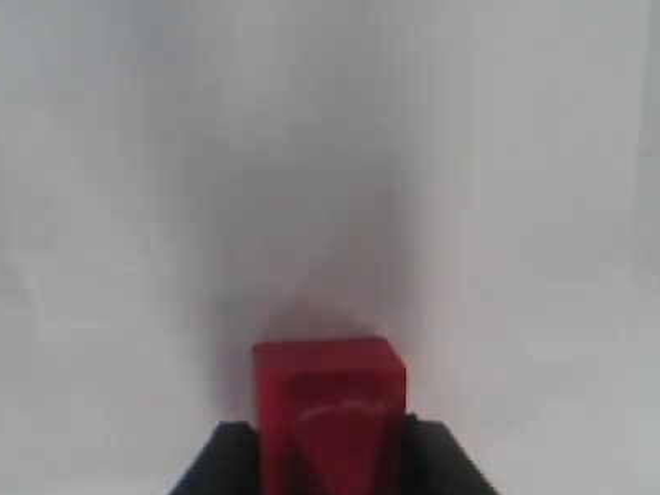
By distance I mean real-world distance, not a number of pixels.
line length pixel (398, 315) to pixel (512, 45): 1.7in
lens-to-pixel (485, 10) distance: 4.7in
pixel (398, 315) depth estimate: 5.0in
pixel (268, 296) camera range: 4.8in
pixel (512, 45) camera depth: 4.8in
